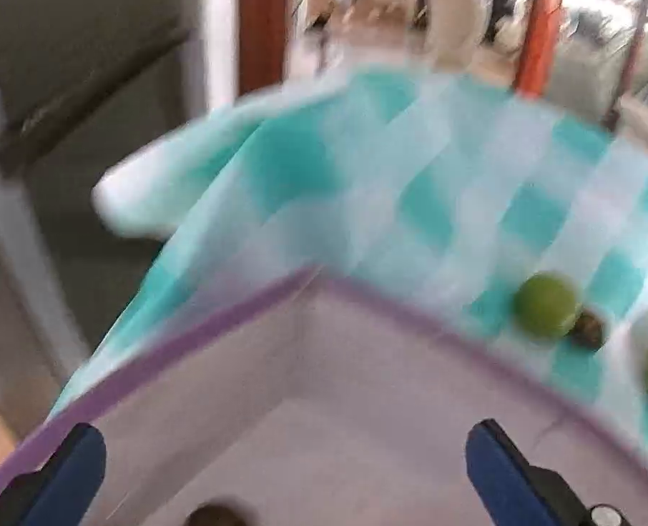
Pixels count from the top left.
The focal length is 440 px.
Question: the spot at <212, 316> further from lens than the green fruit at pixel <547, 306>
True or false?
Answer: False

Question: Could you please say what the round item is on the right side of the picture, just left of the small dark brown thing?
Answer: A green, round fruit

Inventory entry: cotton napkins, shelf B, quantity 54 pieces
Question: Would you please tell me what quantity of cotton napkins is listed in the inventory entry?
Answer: The entry lists 54 pieces of cotton napkins.

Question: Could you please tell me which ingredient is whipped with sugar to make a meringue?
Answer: Egg whites

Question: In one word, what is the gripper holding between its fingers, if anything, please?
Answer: Nothing

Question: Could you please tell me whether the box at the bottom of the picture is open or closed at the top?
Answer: The box is open at the top.

